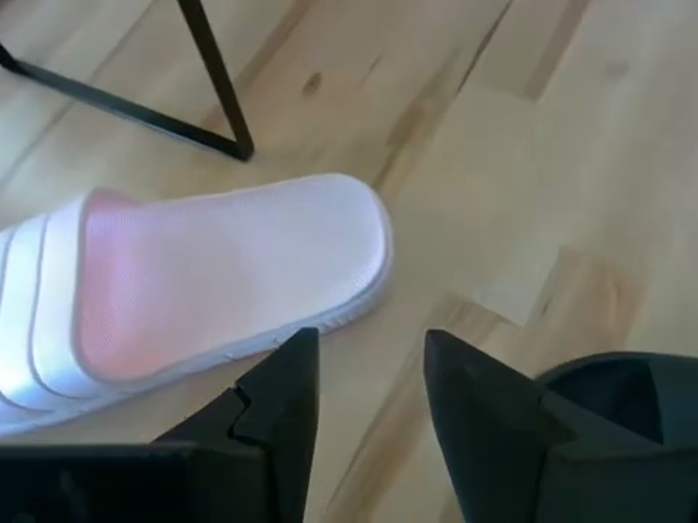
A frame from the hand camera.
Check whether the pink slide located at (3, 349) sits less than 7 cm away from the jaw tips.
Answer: no
